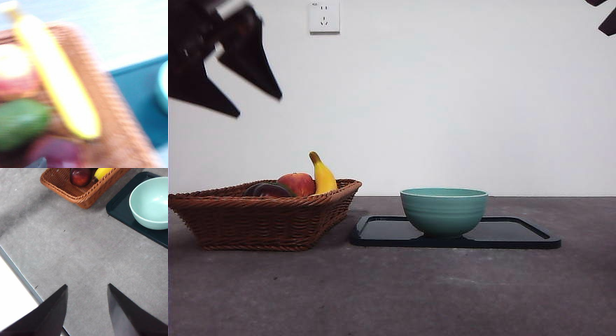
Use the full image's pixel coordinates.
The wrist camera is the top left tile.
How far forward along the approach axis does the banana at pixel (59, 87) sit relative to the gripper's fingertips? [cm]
17.9 centimeters.
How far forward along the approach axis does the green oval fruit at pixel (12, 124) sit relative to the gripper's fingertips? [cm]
11.6 centimeters.
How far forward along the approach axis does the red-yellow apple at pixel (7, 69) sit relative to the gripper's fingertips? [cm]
15.5 centimeters.
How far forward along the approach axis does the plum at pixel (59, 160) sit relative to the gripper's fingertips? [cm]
8.8 centimeters.
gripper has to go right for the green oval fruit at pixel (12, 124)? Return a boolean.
false
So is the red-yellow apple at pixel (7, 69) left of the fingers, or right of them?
Left, that's it.
